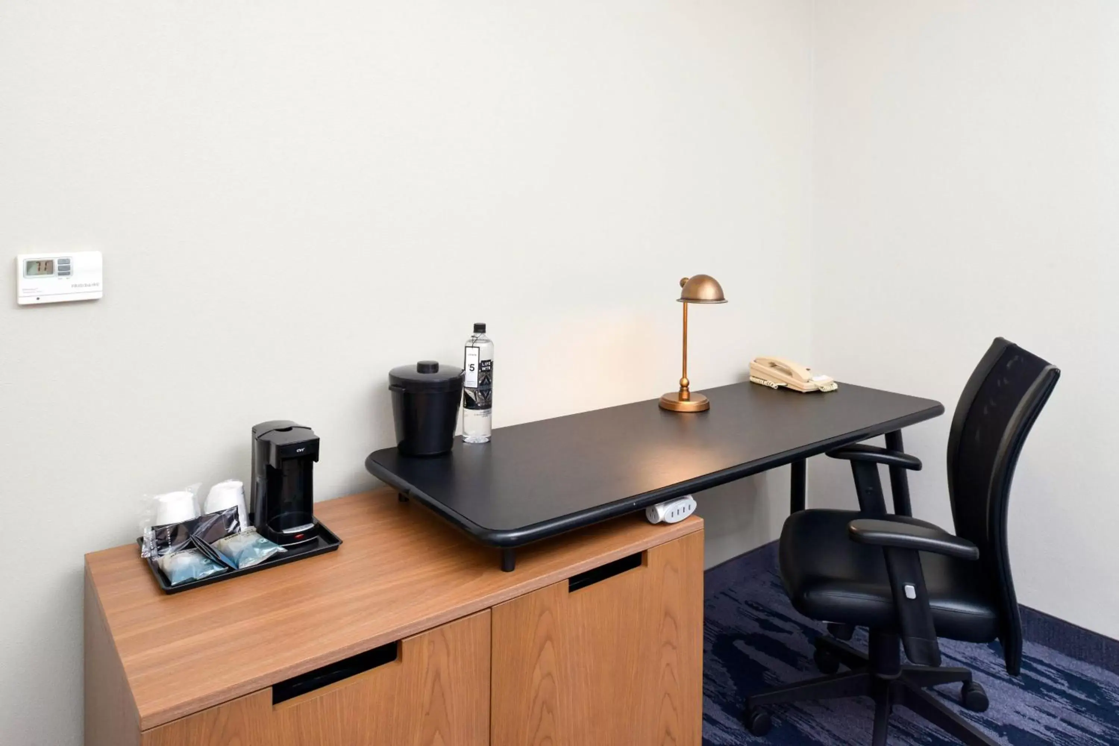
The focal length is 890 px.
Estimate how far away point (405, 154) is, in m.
2.01
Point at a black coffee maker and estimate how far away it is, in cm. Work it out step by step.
Pixel: (283, 482)
Edges: (282, 419), (285, 546)
Size in pixels = √((285 − 282)² + (546 − 419)²) = 127 px
Actual size ≈ 24.4 cm
Distance from the camera = focal length × actual size / size in pixels = 890 × 24.4 / 127 = 171.0 cm
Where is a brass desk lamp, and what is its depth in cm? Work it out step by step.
Pixel: (692, 295)
Edges: (682, 410), (702, 274)
Size in pixels = √((702 − 682)² + (410 − 274)²) = 137 px
Actual size ≈ 36.0 cm
Distance from the camera = focal length × actual size / size in pixels = 890 × 36.0 / 137 = 233.9 cm
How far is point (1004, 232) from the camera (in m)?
2.57
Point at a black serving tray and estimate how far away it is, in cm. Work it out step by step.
Pixel: (273, 560)
Edges: (157, 580), (340, 540)
Size in pixels = √((340 − 157)² + (580 − 540)²) = 187 px
Actual size ≈ 35.7 cm
Distance from the camera = focal length × actual size / size in pixels = 890 × 35.7 / 187 = 169.9 cm
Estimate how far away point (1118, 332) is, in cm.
236.7
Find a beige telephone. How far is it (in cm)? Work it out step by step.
Pixel: (788, 376)
Edges: (750, 367), (838, 387)
Size in pixels = √((838 − 750)² + (387 − 367)²) = 90 px
Actual size ≈ 27.8 cm
Distance from the camera = focal length × actual size / size in pixels = 890 × 27.8 / 90 = 274.9 cm
